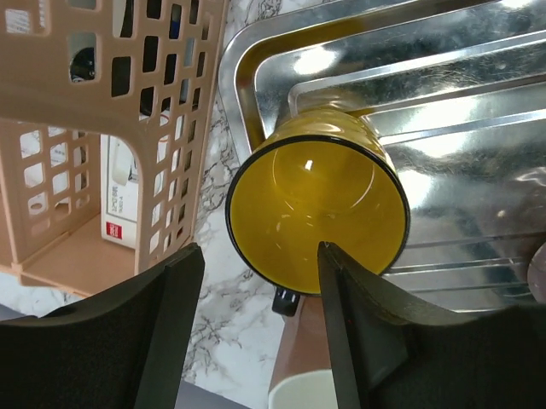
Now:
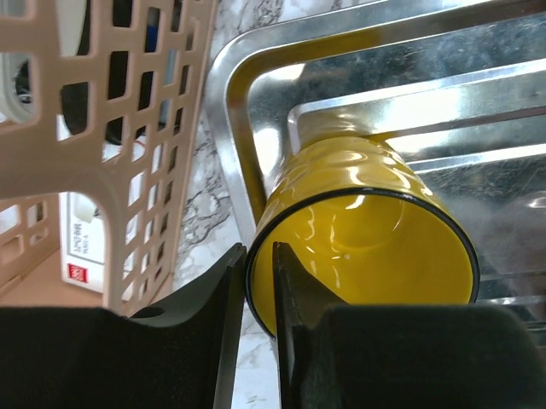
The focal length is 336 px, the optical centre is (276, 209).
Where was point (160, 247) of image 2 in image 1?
[182, 209]
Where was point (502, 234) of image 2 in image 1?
[482, 199]
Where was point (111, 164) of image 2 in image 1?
[144, 123]
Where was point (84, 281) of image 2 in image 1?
[119, 237]
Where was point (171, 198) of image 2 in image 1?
[190, 166]
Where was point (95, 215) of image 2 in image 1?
[129, 178]
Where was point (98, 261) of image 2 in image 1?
[130, 219]
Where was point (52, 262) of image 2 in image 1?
[93, 224]
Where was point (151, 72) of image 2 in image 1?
[174, 55]
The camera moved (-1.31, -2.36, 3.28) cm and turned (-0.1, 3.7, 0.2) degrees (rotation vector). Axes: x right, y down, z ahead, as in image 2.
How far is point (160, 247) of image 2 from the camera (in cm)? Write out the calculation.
Match in image 1: (182, 209)
Lens distortion: small
Without the rotation = (182, 209) rotated by (0.1, -3.7, -0.2) degrees = (158, 209)
Disparity in y = 209 - 247 = -38 px
Pixels from centre = 209 - 209 = 0 px
Depth = (focal length × move down - pixels from centre × move ahead) / disparity = (336 × (-2.36) - 0 × 3.28) / (-38) = (-792.96 - 0) / (-38) = -792.96 / (-38) = 20.9 cm
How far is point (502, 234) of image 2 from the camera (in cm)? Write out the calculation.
Match in image 1: (482, 199)
Lens distortion: small
Without the rotation = (482, 199) rotated by (0.1, -3.7, -0.2) degrees = (453, 198)
Disparity in x = 453 - 502 = -49 px
Pixels from centre = 453 - 276 = 177 px
Depth = (focal length × move right - pixels from centre × move ahead) / disparity = (336 × (-1.31) - 177 × 3.28) / (-49) = (-440.16 - 580.56) / (-49) = -1020.72 / (-49) = 20.8 cm
